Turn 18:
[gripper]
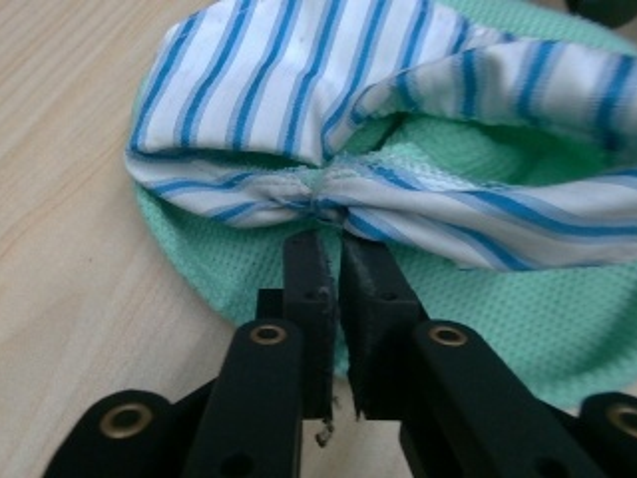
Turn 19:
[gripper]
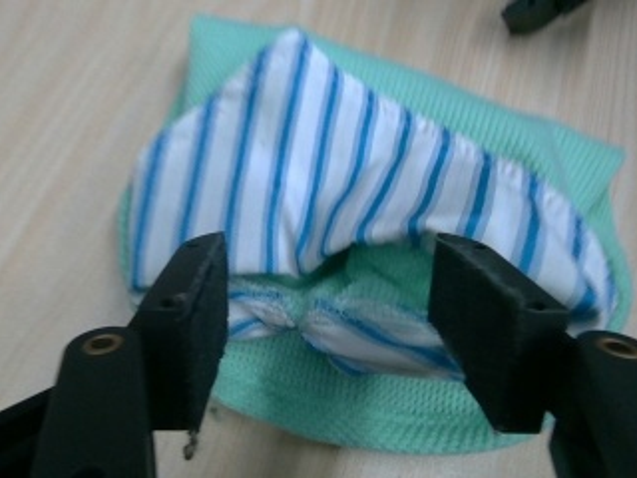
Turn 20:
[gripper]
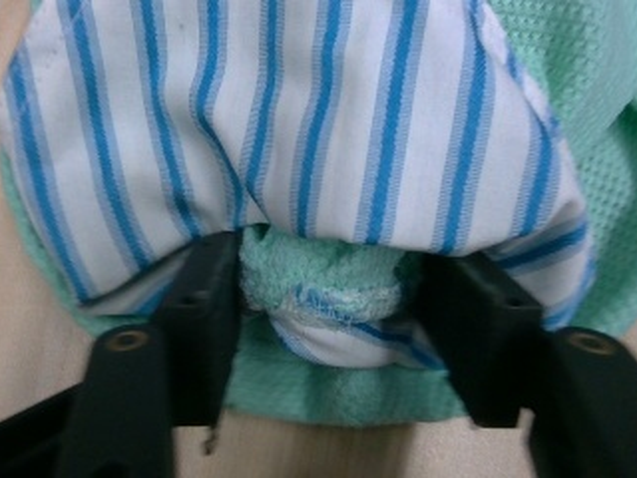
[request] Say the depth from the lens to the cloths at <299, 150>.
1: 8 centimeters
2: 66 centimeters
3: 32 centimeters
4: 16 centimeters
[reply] 1
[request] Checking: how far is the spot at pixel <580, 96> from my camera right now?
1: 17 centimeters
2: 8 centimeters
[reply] 2
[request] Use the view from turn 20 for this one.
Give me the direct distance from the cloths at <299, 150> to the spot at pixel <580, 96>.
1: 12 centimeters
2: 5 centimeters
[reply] 2
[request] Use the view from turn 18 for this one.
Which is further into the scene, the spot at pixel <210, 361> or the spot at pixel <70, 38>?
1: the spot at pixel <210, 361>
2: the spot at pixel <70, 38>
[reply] 2
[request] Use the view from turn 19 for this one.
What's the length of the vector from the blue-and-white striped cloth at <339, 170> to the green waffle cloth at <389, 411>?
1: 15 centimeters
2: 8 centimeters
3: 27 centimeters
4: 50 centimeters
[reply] 2
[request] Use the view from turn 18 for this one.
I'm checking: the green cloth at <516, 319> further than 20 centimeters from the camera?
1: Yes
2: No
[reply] 2
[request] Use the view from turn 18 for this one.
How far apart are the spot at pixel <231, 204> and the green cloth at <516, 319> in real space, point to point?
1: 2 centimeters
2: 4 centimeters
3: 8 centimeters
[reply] 3
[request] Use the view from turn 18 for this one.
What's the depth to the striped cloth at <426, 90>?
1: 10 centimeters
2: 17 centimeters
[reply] 1
